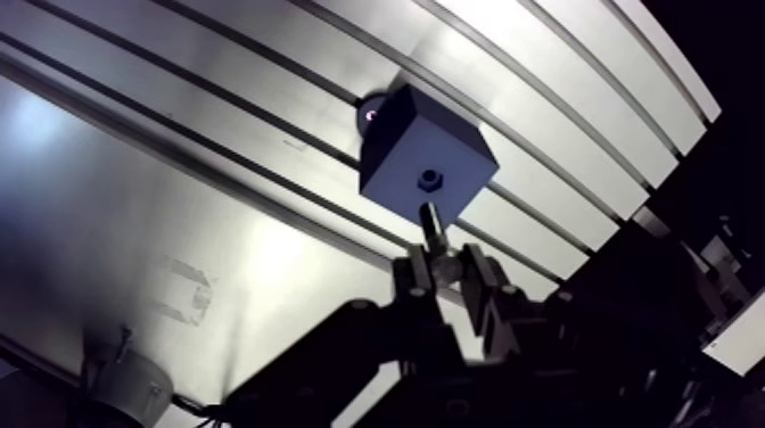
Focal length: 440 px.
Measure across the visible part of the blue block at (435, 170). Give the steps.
Actual span ≈ 9.9 cm
Opposite edges: (368, 128), (474, 195)
Apparent span = √((474 − 368)² + (195 − 128)²) = 125 px
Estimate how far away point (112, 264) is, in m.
0.432
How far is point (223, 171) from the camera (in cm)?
38.7
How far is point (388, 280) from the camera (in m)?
0.447
